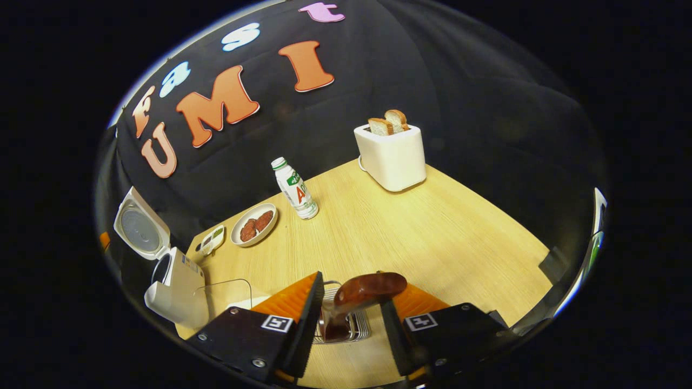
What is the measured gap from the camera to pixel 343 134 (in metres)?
0.691

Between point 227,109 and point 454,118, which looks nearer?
point 227,109

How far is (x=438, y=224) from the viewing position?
301 mm

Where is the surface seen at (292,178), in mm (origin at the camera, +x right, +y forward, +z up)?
(-132, 405, 55)

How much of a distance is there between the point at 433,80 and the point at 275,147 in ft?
2.605

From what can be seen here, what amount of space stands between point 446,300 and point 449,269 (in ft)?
0.199

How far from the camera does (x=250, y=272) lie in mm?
365

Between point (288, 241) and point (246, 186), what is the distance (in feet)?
1.525

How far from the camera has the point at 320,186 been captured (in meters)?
0.614

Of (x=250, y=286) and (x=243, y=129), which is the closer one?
(x=250, y=286)

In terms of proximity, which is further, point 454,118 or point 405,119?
point 454,118

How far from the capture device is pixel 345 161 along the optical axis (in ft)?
2.521

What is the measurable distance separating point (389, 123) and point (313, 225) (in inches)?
13.16

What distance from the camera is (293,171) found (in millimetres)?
410

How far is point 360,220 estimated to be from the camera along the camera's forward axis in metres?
0.398

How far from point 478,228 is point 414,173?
0.203 meters

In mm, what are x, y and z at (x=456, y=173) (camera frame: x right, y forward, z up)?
(578, 775, 149)

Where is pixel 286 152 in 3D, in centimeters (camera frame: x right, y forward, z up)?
(-25.2, 67.5, 22.2)

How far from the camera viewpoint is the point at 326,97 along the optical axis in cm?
58.1

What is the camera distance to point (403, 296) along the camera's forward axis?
0.100 meters

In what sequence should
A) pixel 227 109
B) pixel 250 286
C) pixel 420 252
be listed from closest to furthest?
pixel 420 252 < pixel 250 286 < pixel 227 109

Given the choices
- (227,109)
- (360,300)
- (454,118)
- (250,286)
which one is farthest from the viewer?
(454,118)

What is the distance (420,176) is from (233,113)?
2.370 ft
